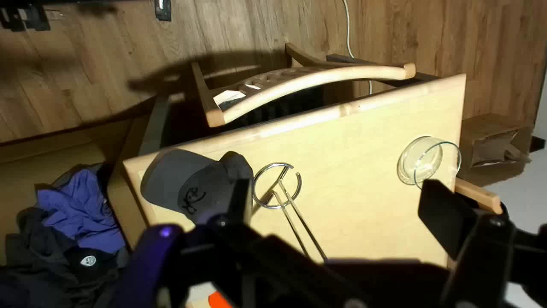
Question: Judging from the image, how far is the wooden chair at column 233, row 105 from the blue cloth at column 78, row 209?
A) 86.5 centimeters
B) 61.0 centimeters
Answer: B)

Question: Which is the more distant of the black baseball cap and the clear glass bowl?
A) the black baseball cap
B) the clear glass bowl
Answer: B)

